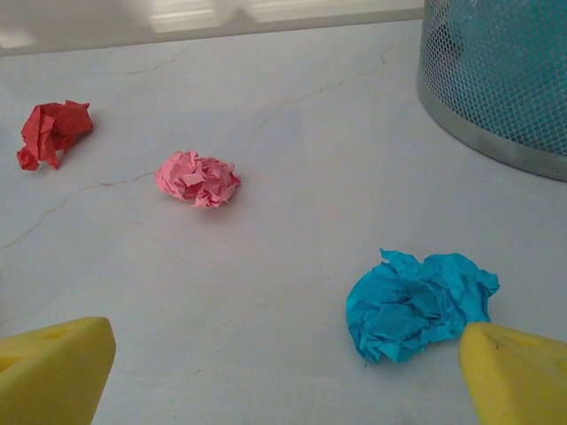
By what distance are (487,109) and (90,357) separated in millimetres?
222

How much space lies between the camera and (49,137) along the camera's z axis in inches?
10.55

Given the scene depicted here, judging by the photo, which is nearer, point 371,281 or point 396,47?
point 371,281

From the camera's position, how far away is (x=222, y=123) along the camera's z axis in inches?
11.15

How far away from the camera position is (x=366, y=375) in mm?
150

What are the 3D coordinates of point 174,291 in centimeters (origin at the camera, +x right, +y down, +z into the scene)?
(-5.9, 4.4, 19.1)

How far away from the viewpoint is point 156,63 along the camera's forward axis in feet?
1.224

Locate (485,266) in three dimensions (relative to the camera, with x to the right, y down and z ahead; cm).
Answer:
(10.2, 2.7, 17.3)

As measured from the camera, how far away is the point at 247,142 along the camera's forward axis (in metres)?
0.263

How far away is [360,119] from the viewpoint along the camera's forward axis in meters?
0.260

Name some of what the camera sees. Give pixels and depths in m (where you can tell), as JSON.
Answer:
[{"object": "red scrap", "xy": [53, 133], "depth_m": 0.274}, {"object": "cyan scrap", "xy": [416, 304], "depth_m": 0.152}, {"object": "pink scrap", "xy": [198, 178], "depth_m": 0.210}, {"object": "mesh bin", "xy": [505, 80]}]

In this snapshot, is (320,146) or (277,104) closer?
(320,146)

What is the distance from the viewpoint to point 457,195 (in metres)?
0.203

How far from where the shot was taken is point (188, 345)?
170mm

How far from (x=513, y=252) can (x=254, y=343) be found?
0.137 m

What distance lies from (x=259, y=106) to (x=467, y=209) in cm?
17.9

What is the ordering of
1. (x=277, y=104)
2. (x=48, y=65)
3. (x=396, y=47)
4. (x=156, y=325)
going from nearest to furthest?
1. (x=156, y=325)
2. (x=277, y=104)
3. (x=396, y=47)
4. (x=48, y=65)

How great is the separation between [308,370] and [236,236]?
8.7 centimetres
